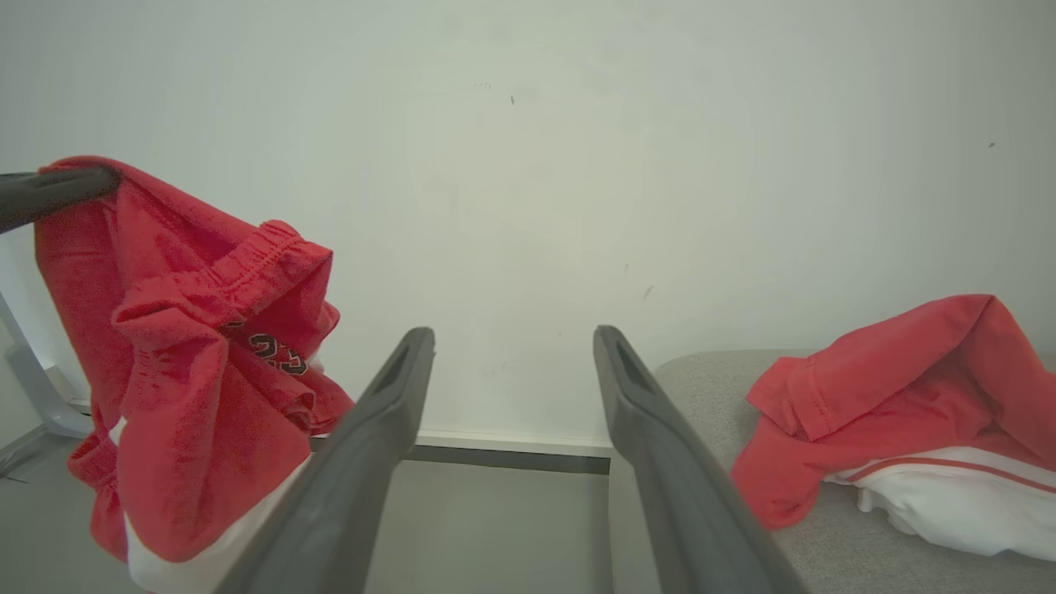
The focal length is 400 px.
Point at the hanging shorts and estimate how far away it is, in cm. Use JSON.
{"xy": [181, 355], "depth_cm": 15.8}
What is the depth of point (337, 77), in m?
0.483
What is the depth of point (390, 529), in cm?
62.6
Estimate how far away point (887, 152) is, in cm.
43.9
